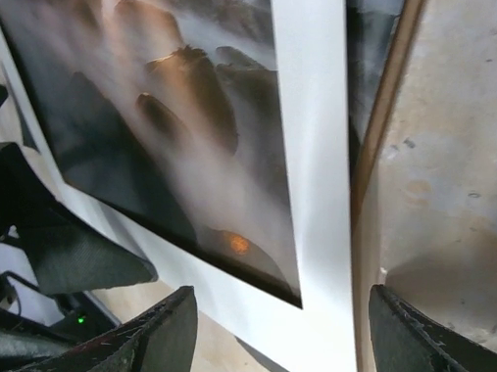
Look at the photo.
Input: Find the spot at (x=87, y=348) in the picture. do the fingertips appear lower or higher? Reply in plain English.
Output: The fingertips are higher in the picture.
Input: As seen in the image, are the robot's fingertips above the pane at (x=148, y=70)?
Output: No.
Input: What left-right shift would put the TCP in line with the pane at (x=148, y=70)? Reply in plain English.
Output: The side-to-side move that centers the gripper on the pane at (x=148, y=70) is 5.9 centimetres left.
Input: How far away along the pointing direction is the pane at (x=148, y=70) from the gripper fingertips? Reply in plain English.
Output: Moving straight along its axis, the tool tip reaches the level of the pane at (x=148, y=70) after 9.1 centimetres.
